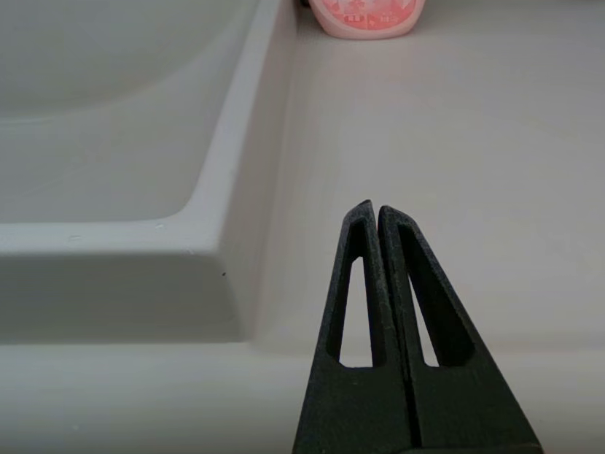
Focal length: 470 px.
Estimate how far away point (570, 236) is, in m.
0.245
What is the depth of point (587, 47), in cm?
38.3
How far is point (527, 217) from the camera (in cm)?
25.5
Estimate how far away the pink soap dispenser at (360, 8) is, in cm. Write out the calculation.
True size ≈ 9.3 cm
Edge pixels: (311, 8), (423, 8)
Size in pixels = 423 - 311 = 112 px
Depth = focal length · true size / size in pixels = 470 · 9.3 / 112 = 39.0 cm
